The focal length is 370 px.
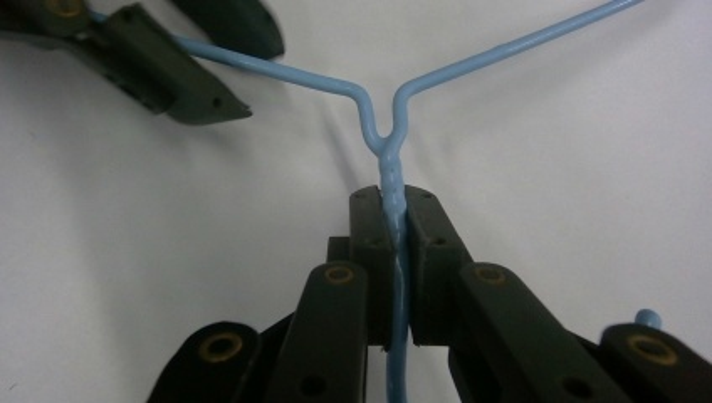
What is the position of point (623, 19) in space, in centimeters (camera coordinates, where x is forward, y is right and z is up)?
(14.7, 10.9, 7.4)

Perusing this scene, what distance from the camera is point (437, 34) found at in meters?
0.141

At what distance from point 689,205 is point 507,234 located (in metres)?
0.069

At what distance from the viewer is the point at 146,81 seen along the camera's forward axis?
0.098m

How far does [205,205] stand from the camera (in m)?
0.123

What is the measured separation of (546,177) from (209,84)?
11.6 cm

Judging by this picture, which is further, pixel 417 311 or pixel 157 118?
pixel 157 118

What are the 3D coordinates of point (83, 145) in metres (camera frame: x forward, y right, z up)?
(0.125, -0.094, 0.019)

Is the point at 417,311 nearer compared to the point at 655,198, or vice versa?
the point at 417,311

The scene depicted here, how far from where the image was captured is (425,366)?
4.39 inches

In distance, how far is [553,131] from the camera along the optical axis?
13.5 centimetres

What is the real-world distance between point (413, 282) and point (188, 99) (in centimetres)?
7.8

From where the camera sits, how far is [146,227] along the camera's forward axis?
0.396 feet

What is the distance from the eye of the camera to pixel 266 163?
127 millimetres

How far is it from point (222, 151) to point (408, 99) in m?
0.068

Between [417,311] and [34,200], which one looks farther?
[34,200]

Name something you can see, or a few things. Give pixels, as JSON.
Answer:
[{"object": "hanger", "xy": [393, 160]}]

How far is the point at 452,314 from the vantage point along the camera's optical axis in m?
0.073
